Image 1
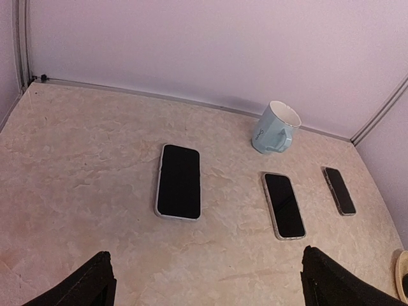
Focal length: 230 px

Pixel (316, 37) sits 0.471 m from the camera.
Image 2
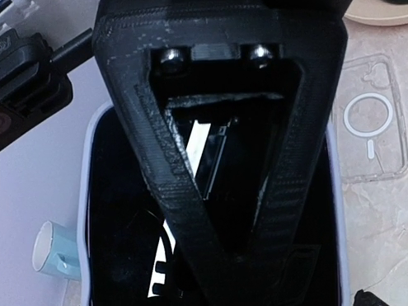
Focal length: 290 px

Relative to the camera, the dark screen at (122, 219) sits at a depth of 0.077 m.
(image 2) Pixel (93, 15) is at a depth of 0.089 m.
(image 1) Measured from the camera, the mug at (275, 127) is 0.452 m away.
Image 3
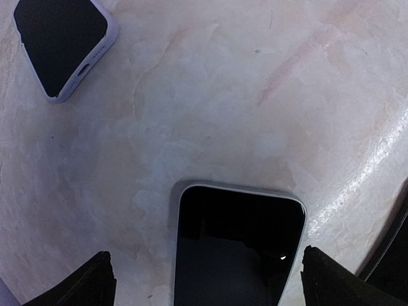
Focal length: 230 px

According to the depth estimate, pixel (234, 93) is 0.121 m from the camera.
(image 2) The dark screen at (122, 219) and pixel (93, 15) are 0.069 m apart.
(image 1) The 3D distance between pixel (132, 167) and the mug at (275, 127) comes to 0.293 m.
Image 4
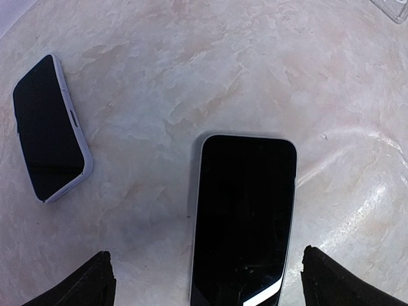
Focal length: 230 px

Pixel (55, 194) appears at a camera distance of 0.166 m.
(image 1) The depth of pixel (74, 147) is 0.357 m.
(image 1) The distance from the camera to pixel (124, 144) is 0.403 m.
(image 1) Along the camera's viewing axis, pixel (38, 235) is 0.244 m out.
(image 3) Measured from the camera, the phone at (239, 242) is 0.118 m away.
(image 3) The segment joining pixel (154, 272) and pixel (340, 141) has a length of 0.148 m.
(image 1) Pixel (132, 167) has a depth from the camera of 0.378 m.
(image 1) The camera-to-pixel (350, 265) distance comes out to 0.395 m.
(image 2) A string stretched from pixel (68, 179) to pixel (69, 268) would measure 0.241 m.
